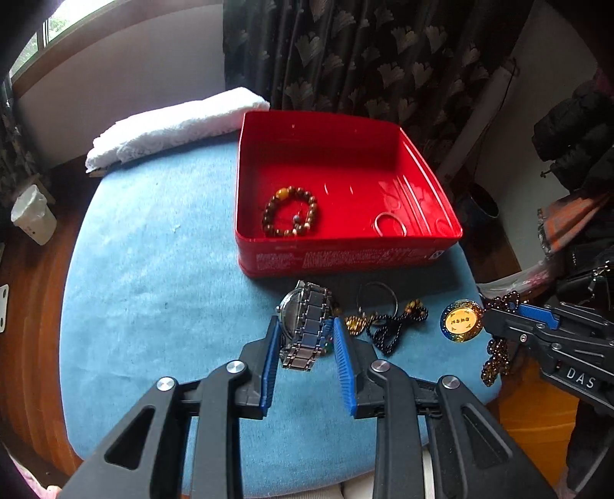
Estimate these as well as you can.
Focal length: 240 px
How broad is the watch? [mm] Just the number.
23

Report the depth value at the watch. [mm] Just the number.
115

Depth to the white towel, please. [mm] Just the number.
280

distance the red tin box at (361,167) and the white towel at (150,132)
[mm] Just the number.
357

